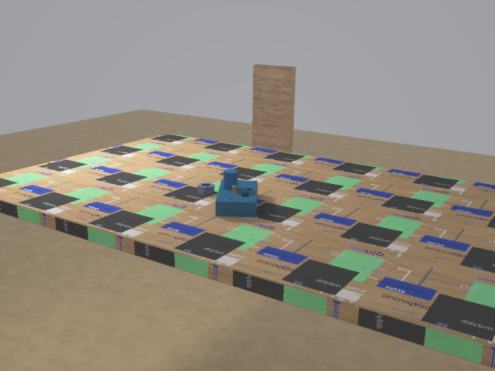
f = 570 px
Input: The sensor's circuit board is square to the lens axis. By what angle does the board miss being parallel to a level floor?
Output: roughly 73°
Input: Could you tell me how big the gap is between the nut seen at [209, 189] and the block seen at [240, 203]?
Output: roughly 0.016 metres
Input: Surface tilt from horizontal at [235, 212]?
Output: roughly 90°
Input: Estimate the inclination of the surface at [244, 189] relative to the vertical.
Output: roughly 87°
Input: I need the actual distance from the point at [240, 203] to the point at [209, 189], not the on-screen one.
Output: roughly 0.149 metres
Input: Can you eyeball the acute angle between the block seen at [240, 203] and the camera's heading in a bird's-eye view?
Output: roughly 2°
